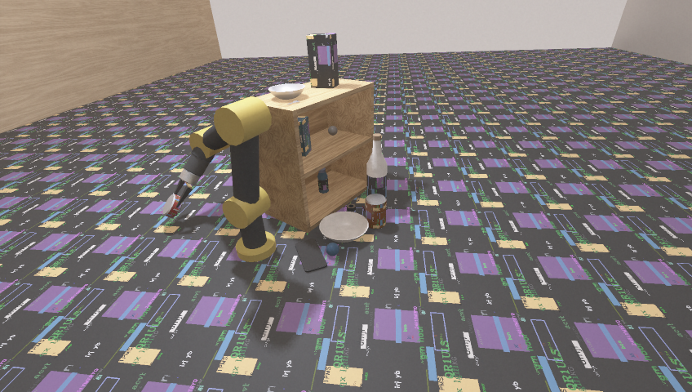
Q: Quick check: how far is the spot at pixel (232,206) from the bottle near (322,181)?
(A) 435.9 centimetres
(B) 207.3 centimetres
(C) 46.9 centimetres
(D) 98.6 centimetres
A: C
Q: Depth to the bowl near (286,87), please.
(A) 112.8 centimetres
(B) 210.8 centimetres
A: A
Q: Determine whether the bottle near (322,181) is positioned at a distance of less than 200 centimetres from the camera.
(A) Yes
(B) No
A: A
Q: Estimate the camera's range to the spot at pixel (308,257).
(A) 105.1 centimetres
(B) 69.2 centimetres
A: A
